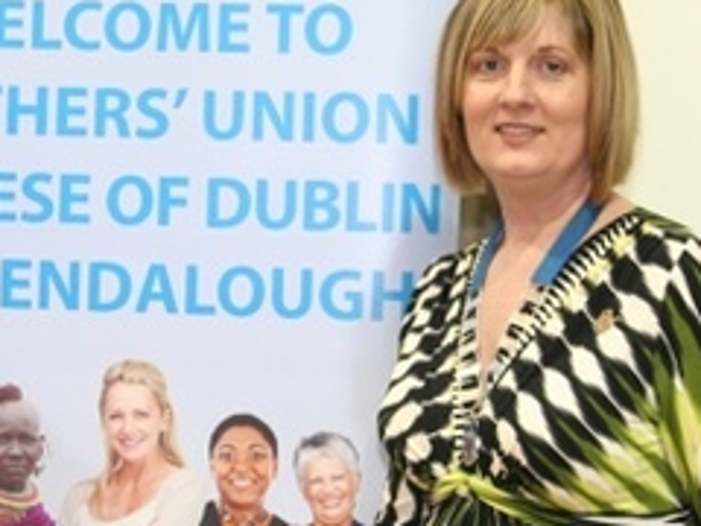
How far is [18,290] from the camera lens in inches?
74.6

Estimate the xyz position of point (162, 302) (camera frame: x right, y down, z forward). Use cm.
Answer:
(-26, 5, 187)

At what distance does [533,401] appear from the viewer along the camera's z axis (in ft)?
4.65

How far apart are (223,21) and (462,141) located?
1.30ft

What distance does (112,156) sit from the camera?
187cm

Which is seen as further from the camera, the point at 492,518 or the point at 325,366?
the point at 325,366

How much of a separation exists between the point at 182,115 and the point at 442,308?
1.58 feet

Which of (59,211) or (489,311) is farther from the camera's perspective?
(59,211)

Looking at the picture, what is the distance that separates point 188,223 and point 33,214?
0.22 meters

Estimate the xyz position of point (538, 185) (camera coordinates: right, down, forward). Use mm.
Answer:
(208, -86, 1527)

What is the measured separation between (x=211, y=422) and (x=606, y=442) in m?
0.65

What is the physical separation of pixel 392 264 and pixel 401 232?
0.15 ft

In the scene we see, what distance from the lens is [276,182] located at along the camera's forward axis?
72.9 inches

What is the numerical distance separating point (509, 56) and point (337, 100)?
37 cm

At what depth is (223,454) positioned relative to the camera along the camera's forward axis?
1863mm

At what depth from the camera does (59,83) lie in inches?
73.9

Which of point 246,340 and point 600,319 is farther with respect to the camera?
point 246,340

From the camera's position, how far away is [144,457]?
1.88 m

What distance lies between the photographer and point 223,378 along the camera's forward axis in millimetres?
1862

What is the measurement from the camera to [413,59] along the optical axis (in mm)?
1827

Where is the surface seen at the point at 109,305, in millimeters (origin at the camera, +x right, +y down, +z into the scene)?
(-329, 58, 1878)
